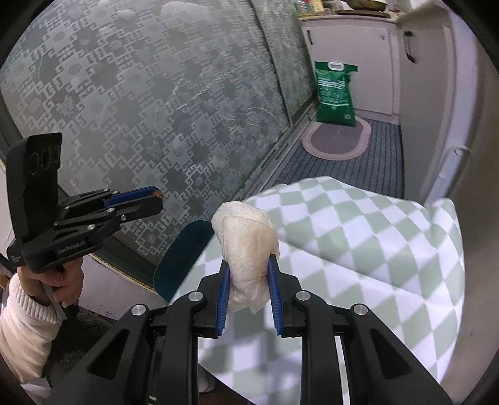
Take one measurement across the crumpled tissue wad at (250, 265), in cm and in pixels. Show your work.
True size: about 7.8 cm
Endpoints: (238, 201), (260, 310)
Size in pixels = sqrt((260 - 238)^2 + (310 - 201)^2) = 111 px
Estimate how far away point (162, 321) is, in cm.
6.5
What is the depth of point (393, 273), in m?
0.125
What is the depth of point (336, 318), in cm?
6.5
